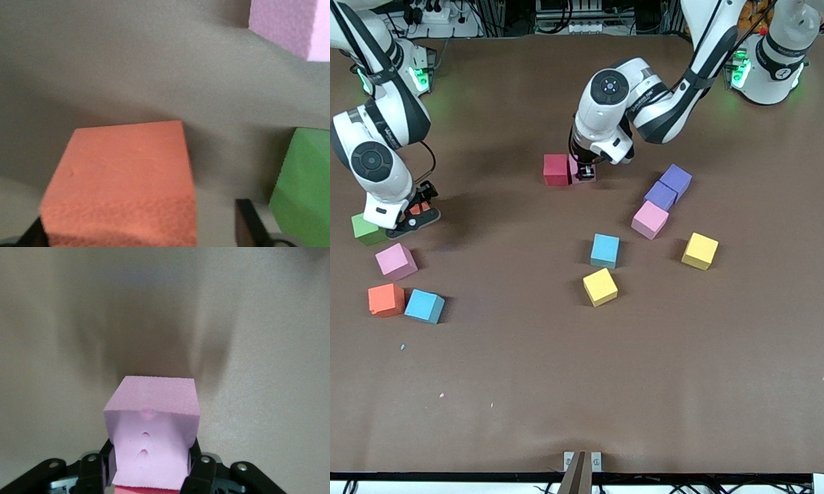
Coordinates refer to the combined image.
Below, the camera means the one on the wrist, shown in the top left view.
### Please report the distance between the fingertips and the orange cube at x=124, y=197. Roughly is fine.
It's 2in.

